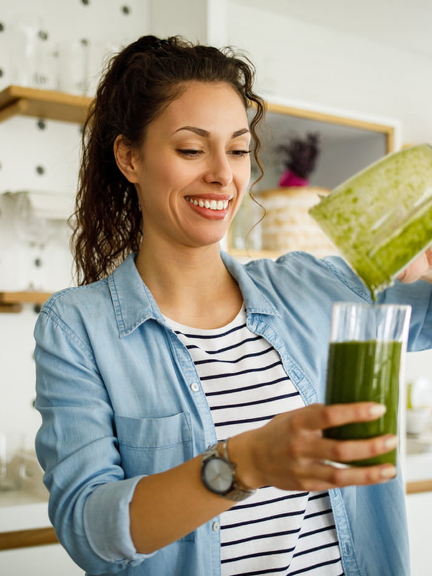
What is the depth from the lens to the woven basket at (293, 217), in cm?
235.9
